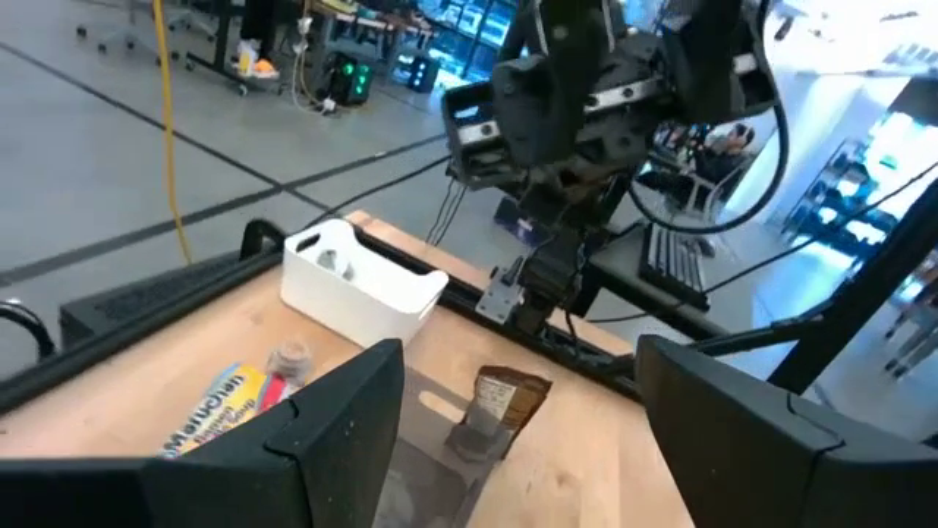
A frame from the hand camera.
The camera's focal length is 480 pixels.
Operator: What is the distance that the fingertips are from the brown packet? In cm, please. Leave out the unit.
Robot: 38.7
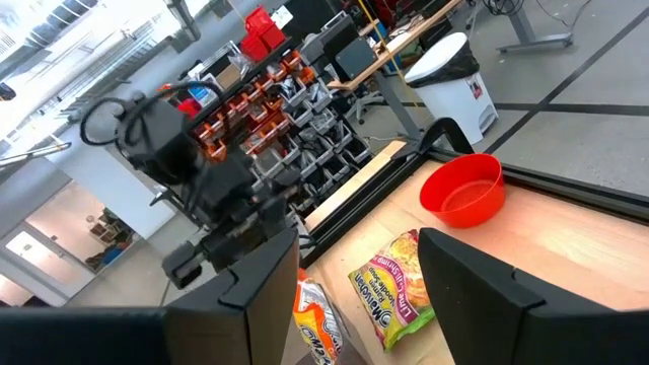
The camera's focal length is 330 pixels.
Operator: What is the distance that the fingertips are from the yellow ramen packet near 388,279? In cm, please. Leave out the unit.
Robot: 33.0
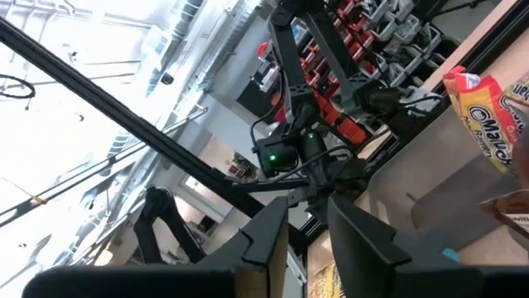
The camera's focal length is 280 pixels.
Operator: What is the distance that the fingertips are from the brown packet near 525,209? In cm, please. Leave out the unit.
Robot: 15.3
